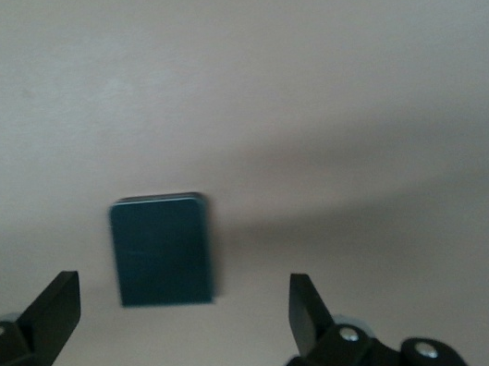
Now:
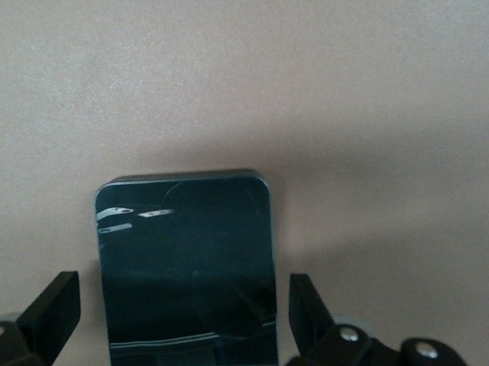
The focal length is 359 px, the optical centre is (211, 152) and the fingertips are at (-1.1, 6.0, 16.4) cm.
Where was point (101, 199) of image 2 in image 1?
[111, 213]
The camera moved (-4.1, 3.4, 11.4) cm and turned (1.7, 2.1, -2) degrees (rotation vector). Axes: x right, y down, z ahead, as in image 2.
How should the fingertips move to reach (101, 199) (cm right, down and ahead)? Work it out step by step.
In image 1: (111, 213)
Lens distortion: small, but the point shifts too little to triangulate reliably
Depth by eye ≈ 14.8 cm
Right of the camera = (x - centre x) · depth / focal length = (101 - 211) · 14.8 / 359 = -4.5 cm
Down from the camera = (y - centre y) · depth / focal length = (199 - 152) · 14.8 / 359 = 1.9 cm
Offset = (right, down, depth) - fingertips = (-4.5, 1.9, 14.8) - (-1.1, 6.0, 16.4) = (-3.4, -4.1, -1.6) cm
Between the fingers? no
